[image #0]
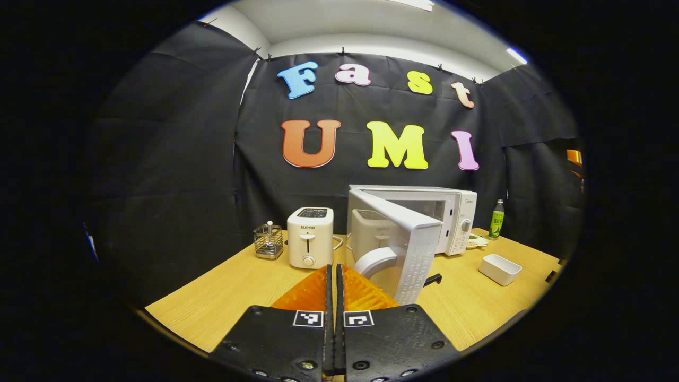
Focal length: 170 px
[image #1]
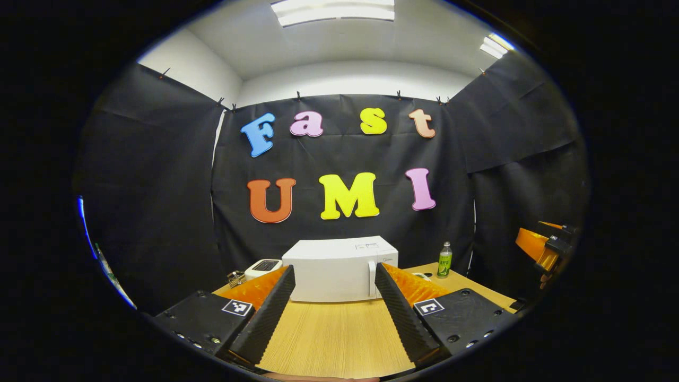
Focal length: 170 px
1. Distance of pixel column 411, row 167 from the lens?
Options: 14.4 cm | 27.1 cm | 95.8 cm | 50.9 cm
95.8 cm
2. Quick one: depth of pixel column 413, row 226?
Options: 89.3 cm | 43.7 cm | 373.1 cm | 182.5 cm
89.3 cm
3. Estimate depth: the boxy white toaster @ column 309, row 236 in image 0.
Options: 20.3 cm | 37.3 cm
37.3 cm
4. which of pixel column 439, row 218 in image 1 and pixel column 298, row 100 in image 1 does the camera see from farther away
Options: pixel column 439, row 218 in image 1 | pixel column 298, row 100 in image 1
pixel column 298, row 100 in image 1
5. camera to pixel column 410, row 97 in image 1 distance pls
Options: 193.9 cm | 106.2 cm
106.2 cm
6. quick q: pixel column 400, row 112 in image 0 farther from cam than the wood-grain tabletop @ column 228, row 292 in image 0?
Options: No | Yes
Yes
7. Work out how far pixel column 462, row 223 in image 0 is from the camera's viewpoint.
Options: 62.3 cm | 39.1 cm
39.1 cm
